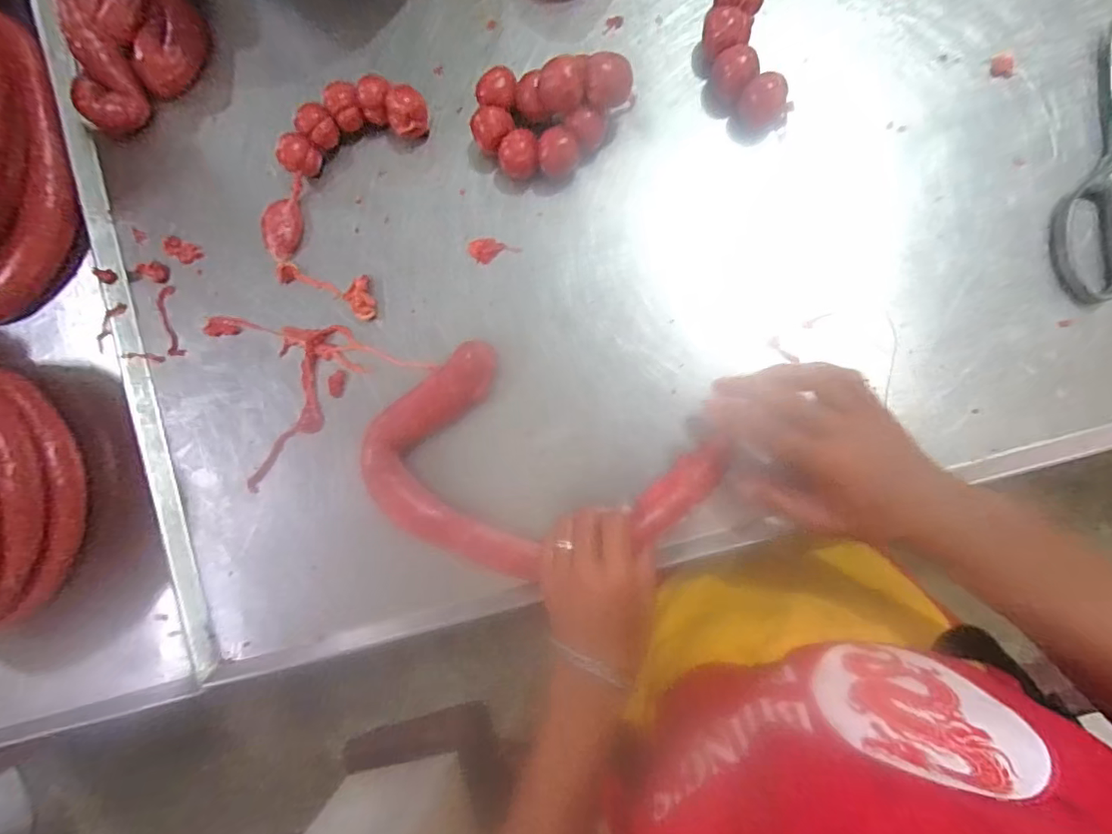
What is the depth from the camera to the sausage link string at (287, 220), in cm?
45.6
